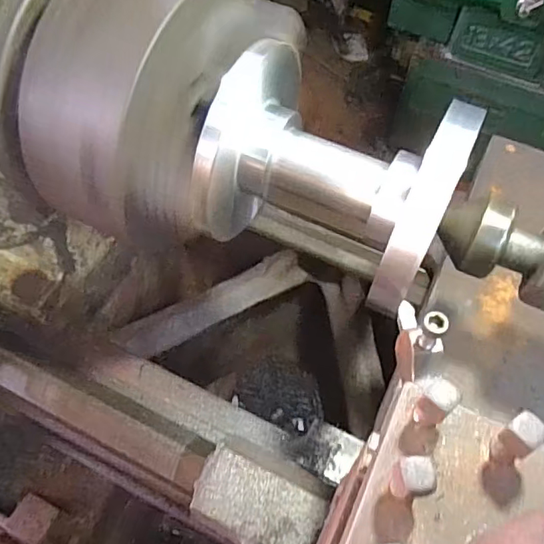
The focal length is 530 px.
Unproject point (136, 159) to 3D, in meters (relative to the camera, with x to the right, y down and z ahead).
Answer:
(-0.093, -0.078, 0.367)

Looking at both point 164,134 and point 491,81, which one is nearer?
point 164,134

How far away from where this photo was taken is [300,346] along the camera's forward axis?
91.3cm

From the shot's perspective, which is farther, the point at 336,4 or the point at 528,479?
the point at 336,4

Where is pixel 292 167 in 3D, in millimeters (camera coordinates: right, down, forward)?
(16, -81, 413)

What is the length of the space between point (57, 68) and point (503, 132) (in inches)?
67.85

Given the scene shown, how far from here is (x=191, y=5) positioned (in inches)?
14.03

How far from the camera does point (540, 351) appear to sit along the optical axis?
49.6 centimetres

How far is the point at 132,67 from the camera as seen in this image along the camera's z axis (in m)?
0.340

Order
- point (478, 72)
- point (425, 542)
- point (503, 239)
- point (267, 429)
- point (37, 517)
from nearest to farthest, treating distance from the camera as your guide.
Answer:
point (425, 542) → point (503, 239) → point (267, 429) → point (37, 517) → point (478, 72)

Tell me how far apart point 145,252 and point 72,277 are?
0.158 m

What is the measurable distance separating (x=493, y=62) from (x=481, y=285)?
4.607 ft

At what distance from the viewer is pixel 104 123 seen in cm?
35.2

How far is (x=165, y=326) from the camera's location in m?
0.683

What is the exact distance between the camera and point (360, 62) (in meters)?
2.401

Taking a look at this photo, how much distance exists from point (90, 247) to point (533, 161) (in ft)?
1.777

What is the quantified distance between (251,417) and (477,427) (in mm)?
339

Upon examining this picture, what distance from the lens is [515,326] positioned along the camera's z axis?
0.511m

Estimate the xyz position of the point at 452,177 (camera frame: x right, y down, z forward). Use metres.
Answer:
(0.110, -0.058, 0.325)

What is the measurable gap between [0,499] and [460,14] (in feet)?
5.645

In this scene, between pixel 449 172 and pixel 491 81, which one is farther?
pixel 491 81

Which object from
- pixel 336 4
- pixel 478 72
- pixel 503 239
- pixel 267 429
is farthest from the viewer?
pixel 336 4

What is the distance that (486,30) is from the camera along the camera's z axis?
1617 mm
